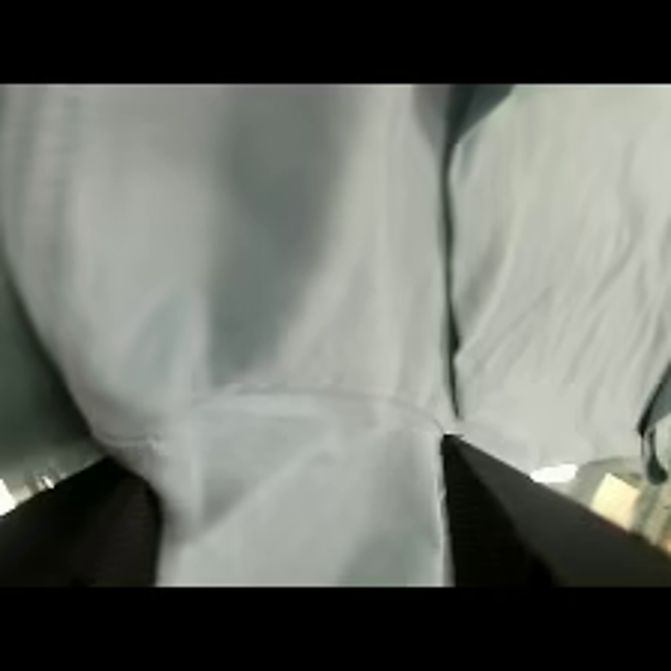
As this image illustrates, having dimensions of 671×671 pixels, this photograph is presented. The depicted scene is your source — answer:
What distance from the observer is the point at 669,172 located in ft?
1.034
